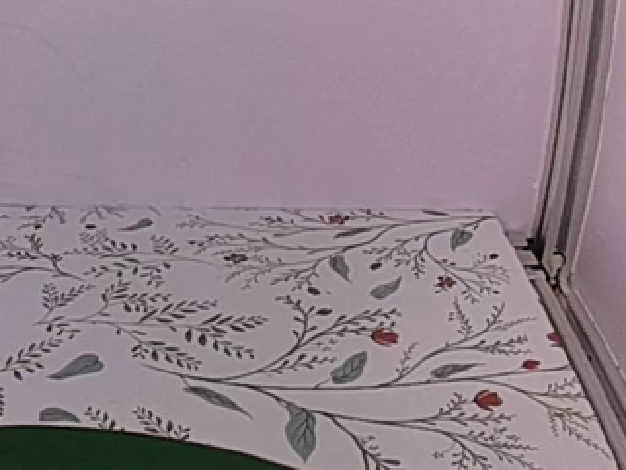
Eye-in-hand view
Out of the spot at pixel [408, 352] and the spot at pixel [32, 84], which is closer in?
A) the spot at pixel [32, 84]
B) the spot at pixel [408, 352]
B
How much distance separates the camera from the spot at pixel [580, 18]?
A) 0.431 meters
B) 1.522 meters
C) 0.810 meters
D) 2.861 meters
A
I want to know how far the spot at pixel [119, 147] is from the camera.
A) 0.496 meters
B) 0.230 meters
A
